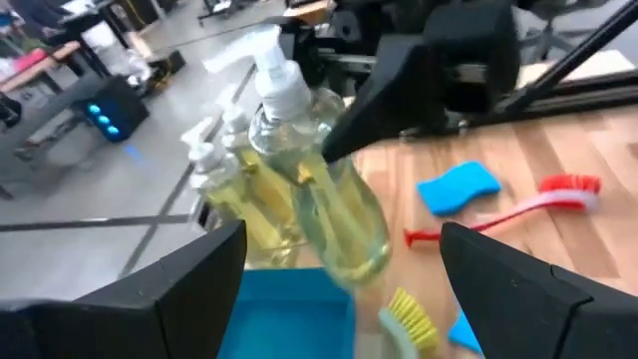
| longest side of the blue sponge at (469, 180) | 0.116m |
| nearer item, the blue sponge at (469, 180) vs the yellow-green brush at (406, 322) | the yellow-green brush |
